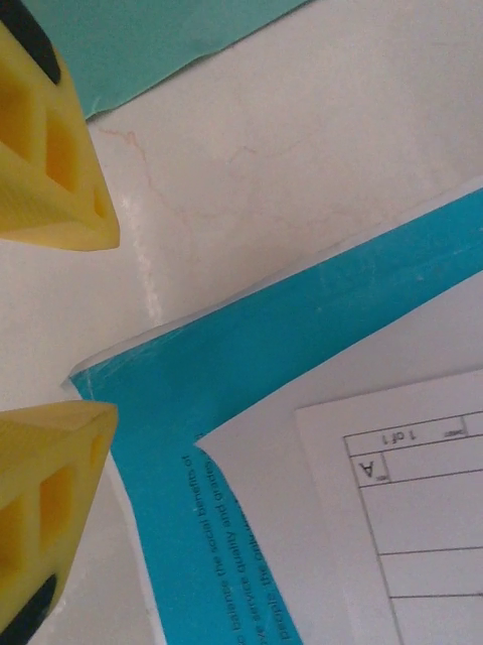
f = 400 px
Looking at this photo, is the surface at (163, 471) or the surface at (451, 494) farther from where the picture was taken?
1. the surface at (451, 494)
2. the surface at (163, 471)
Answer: 2
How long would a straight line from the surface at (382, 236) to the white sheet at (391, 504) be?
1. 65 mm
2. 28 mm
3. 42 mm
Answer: 1
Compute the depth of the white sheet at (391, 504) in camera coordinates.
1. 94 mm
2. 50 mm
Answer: 1
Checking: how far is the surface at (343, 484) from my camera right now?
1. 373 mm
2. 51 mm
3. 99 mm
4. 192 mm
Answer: 3
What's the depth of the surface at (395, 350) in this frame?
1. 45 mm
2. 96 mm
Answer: 2
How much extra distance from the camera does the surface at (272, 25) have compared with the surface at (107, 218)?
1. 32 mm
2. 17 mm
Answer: 1
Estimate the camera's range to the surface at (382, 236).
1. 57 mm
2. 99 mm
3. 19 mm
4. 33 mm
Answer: 2
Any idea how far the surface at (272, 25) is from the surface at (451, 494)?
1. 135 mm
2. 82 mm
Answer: 1
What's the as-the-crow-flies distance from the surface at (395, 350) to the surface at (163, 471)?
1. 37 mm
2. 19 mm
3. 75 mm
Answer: 3
